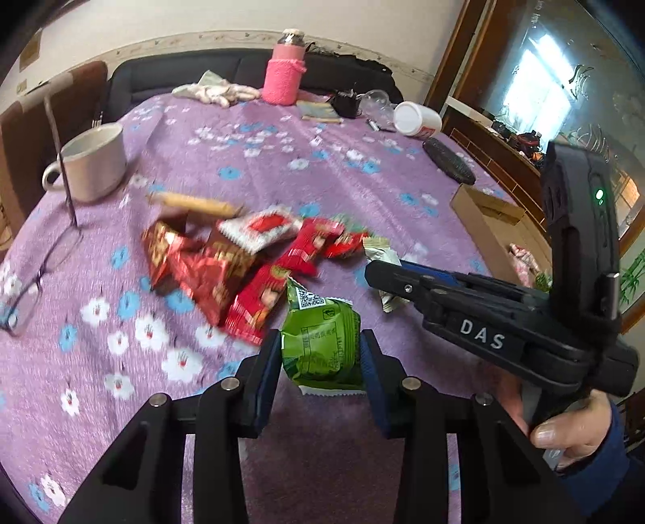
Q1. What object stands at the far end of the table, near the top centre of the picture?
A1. It is a bottle with a pink cover.

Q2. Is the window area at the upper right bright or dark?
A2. Bright

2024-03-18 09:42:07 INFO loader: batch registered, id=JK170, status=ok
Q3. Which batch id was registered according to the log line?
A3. The registered batch id was JK170.

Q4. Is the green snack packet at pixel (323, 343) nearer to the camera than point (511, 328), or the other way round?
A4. Point (511, 328).

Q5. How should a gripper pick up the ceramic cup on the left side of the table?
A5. Grip it firmly but gently by its handle or rim, keeping it upright in case there is liquid inside.

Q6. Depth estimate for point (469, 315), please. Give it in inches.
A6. 3.4 inches.

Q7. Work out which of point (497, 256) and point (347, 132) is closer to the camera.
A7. Point (497, 256).

